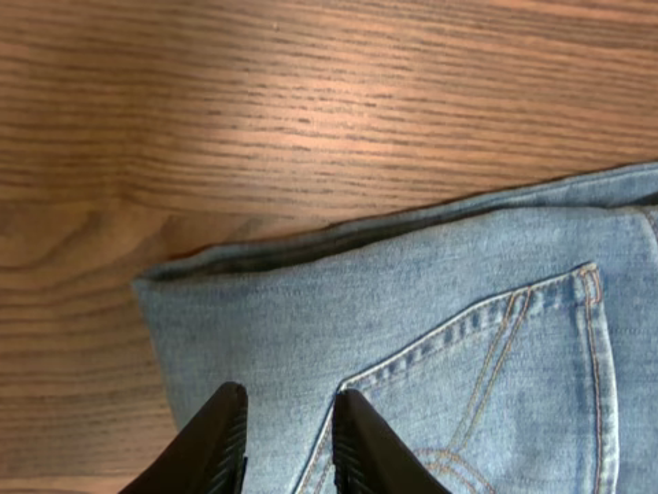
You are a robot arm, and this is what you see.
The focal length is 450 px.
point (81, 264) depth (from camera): 17.0 centimetres
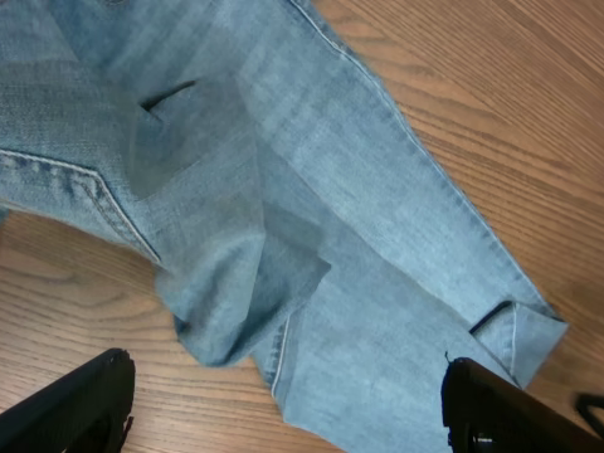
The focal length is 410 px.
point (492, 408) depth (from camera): 7.4 centimetres
